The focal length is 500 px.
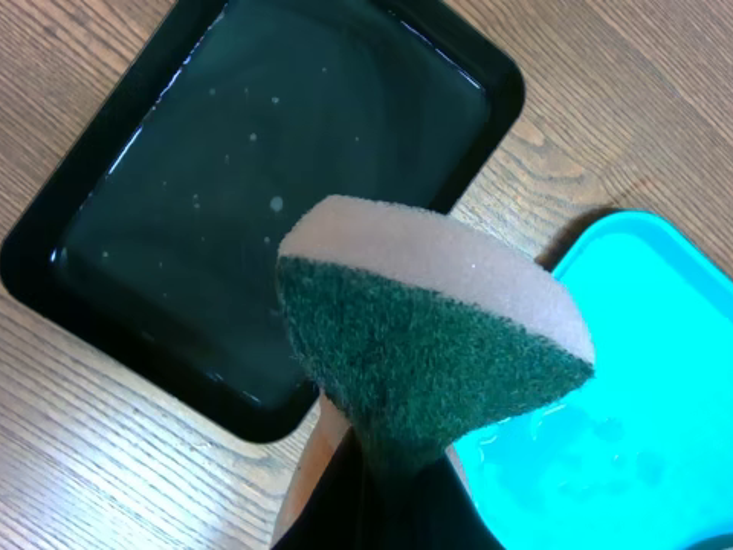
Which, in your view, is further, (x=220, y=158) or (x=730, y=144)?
(x=730, y=144)

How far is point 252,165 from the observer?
1.023 ft

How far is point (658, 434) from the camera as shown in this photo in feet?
1.156

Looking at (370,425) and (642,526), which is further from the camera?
(642,526)

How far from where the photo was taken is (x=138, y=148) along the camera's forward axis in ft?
0.997

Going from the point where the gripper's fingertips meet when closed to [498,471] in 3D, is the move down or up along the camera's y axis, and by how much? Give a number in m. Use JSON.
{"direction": "down", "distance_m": 0.104}

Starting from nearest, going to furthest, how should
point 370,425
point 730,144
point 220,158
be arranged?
point 370,425 < point 220,158 < point 730,144

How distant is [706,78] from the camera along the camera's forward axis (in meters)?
0.336

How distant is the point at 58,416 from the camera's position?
1.040ft

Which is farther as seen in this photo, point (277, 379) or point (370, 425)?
point (277, 379)

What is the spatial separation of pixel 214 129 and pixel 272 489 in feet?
0.775

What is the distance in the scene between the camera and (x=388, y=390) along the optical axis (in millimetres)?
71

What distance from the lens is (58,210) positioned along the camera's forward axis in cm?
28.7

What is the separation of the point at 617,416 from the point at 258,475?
255mm

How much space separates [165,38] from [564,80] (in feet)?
0.817

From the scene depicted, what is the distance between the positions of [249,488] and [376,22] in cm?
31.3

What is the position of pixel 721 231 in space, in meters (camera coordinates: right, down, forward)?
(0.259, -0.032, 0.347)

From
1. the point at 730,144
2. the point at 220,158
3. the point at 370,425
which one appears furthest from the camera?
the point at 730,144

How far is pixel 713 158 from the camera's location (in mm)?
342

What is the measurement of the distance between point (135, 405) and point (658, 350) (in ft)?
1.182

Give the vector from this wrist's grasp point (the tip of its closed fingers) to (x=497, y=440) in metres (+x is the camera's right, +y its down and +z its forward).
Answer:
(0.088, 0.082, 0.247)

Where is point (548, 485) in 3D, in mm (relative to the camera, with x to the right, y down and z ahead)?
(131, 151, 348)

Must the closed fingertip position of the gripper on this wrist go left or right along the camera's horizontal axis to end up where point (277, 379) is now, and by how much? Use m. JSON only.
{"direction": "left", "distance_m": 0.061}

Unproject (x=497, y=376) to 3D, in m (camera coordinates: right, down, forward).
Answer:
(0.019, 0.014, 0.070)

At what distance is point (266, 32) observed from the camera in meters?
0.306

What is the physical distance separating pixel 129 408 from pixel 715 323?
410 millimetres

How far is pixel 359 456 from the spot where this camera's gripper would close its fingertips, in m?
0.018
